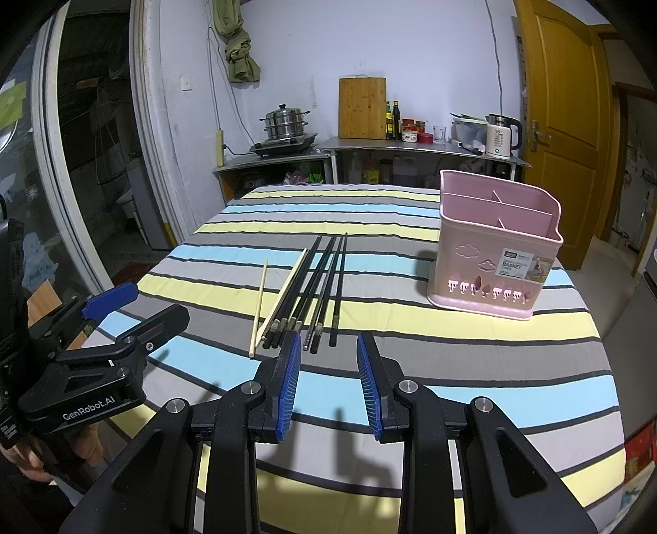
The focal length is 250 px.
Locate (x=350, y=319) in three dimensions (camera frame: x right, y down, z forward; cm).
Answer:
(2.7, 4.9, 28.1)

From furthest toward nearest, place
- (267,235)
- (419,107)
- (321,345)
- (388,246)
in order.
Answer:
(419,107) > (267,235) > (388,246) > (321,345)

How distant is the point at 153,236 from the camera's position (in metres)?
1.790

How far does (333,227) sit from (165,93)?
128.0 cm

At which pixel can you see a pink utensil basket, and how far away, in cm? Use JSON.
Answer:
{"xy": [492, 262], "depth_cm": 22.5}

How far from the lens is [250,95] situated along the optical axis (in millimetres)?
1469

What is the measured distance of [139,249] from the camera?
2098 millimetres

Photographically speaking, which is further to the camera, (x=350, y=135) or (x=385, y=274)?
(x=350, y=135)

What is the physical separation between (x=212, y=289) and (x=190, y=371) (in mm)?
144

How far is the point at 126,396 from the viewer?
8.0 centimetres

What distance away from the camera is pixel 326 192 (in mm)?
651

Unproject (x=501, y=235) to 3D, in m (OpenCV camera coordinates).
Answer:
(0.172, -0.040, 0.203)

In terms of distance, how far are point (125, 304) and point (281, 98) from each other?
1.828 metres

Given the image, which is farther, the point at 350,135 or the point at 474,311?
the point at 350,135

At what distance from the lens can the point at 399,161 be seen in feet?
4.804

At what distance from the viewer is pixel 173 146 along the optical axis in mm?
1048

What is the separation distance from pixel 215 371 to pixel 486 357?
0.283m

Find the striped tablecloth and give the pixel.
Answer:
[410,369]

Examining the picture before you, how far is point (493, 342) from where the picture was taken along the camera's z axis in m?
0.223
